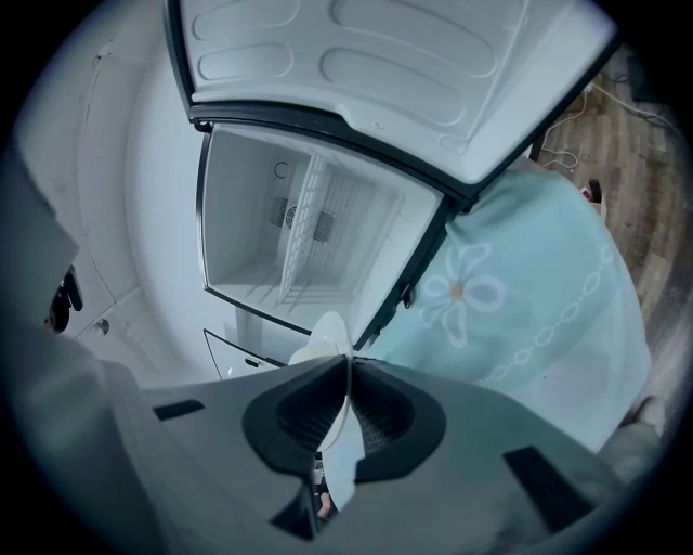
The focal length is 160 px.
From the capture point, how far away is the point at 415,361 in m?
0.222

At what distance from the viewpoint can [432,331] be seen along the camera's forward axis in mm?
211

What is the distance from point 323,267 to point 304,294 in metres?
0.112

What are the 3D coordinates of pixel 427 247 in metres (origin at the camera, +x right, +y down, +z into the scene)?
(0.136, -0.045, 0.260)

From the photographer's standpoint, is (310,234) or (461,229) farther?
(310,234)

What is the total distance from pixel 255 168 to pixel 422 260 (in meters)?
0.436

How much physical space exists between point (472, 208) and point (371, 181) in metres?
0.263

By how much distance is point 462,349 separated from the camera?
15.0 centimetres

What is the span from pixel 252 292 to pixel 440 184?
45.3cm

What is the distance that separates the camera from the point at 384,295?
0.317 metres

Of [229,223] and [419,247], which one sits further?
[229,223]

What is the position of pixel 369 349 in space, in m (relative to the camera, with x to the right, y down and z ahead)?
(0.060, 0.198, 0.406)

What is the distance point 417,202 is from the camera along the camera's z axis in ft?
0.892

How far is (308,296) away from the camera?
0.462 m

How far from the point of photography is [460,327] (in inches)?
6.48

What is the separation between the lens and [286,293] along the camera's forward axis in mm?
416

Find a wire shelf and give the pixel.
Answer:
(309,233)

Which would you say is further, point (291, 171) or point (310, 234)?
point (310, 234)
